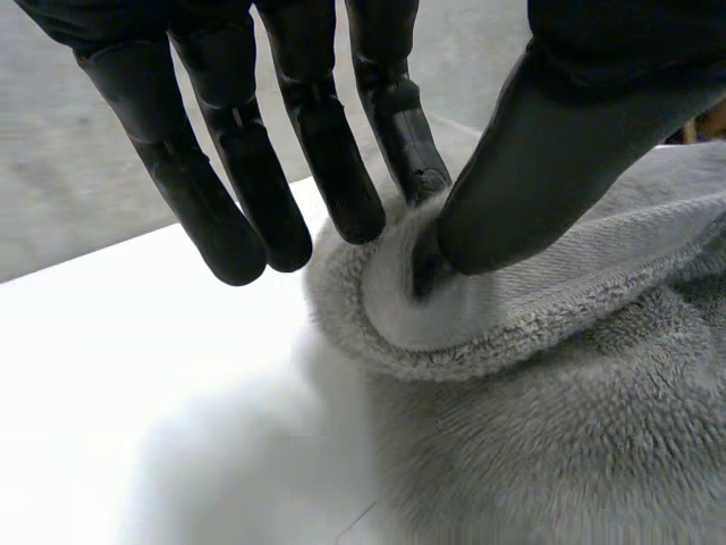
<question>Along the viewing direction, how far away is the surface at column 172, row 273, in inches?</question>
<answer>It's about 17.4 in away.</answer>
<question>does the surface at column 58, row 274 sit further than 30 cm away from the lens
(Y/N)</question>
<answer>Y</answer>
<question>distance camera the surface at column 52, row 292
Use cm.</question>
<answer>It's about 45.2 cm away.</answer>
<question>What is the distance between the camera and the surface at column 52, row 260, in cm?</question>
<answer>Maybe 53.6 cm.</answer>
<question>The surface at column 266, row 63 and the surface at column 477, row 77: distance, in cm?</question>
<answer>Straight line: 57.2 cm.</answer>
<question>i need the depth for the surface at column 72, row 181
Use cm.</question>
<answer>Approximately 53.3 cm.</answer>
